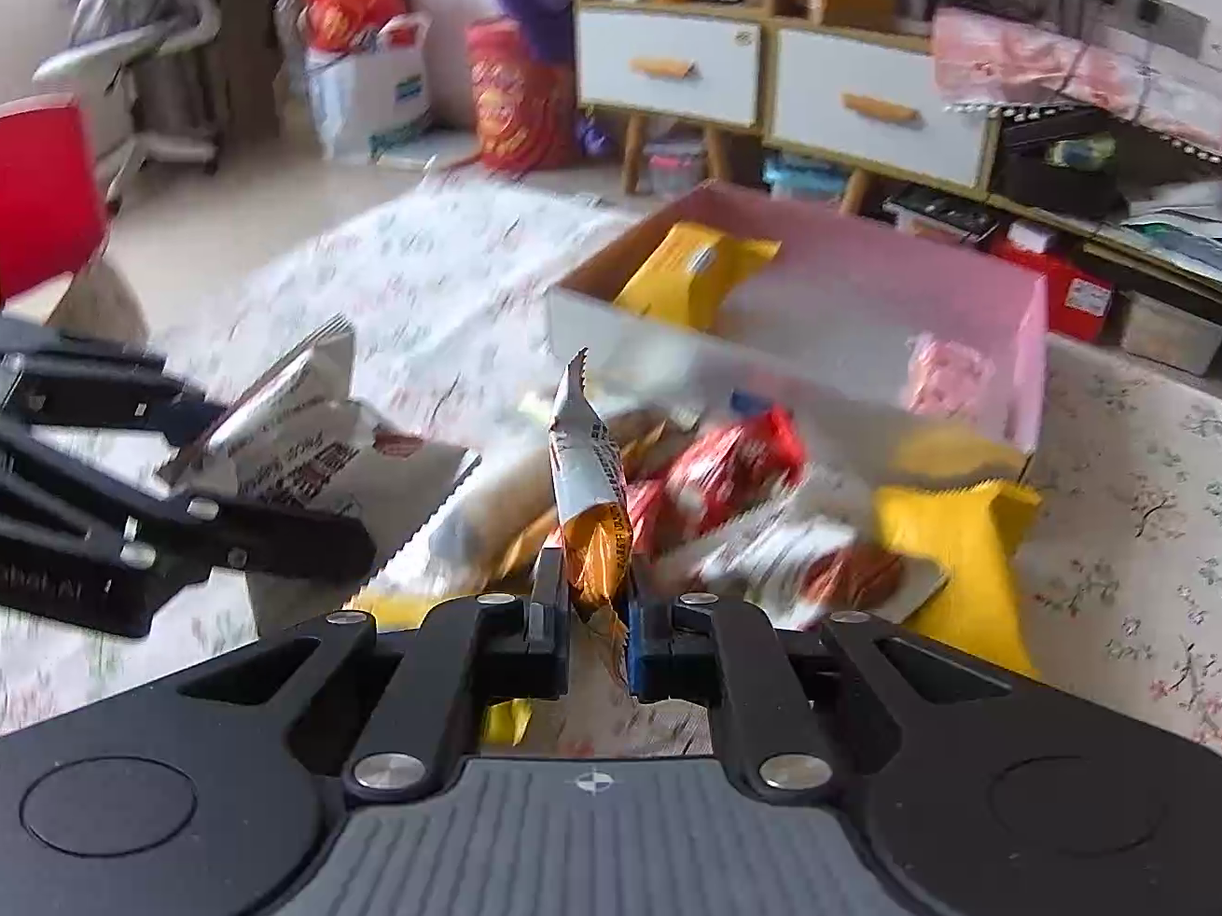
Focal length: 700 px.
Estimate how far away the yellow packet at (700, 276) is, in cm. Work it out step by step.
Actual size ≈ 4.7 cm
Endpoints: (660, 244), (725, 296)
Apparent size = √((725 - 660)² + (296 - 244)²) = 83 px
Distance from the camera = focal length × actual size / apparent size = 700 × 4.7 / 83 = 39.6 cm
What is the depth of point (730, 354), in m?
0.305
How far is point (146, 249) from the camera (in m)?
1.409
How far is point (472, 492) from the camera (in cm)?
26.3
